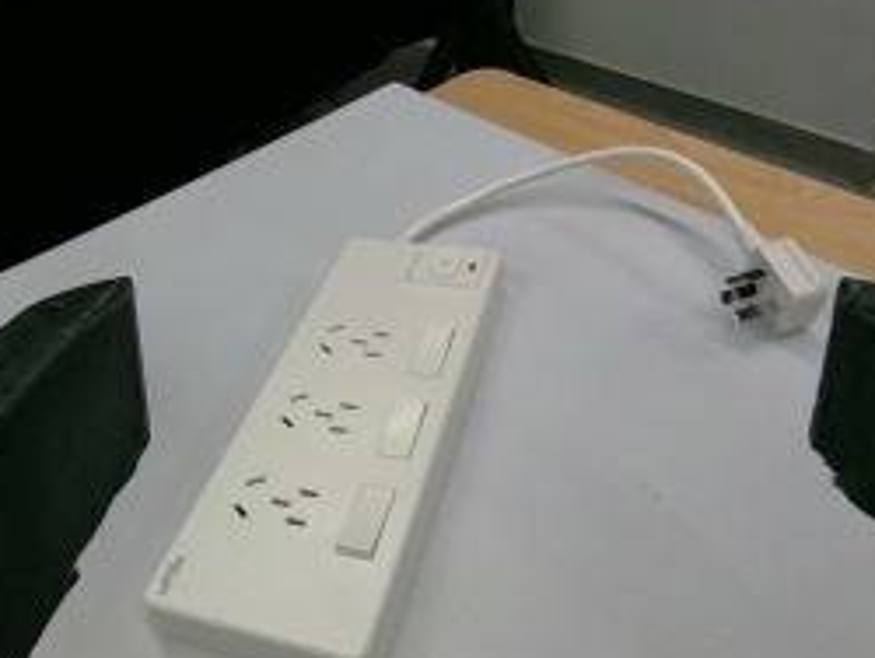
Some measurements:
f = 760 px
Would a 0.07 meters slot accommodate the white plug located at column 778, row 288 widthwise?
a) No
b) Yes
b
